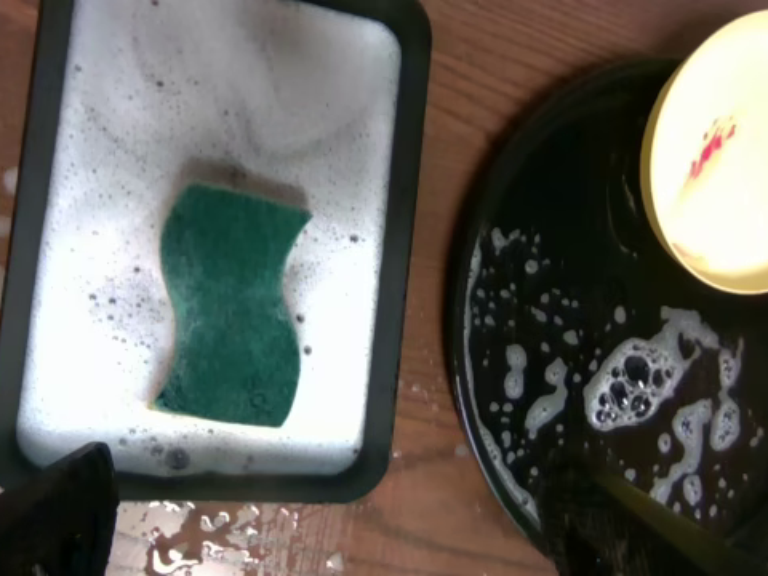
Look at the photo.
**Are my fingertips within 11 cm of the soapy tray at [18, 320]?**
Nope.

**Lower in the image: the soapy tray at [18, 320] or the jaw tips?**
The jaw tips.

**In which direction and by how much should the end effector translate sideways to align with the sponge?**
Left: 4.6 cm.

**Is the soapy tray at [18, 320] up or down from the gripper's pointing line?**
Down.

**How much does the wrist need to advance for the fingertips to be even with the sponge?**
~15.5 cm.

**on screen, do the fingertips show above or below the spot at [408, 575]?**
Above.

